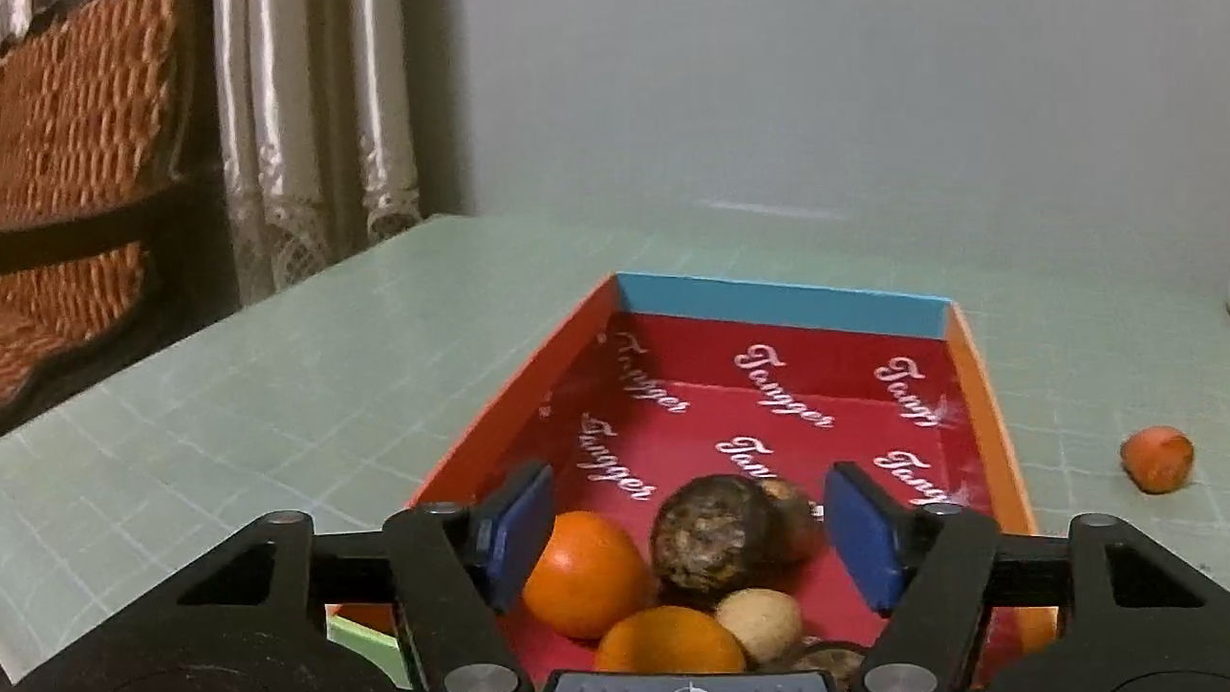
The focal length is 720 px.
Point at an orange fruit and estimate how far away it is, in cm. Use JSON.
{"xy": [588, 581], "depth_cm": 19.1}
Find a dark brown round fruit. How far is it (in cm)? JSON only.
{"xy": [716, 534], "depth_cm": 21.0}
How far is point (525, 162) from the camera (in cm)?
70.4
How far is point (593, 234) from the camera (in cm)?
62.3
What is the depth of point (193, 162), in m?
0.671
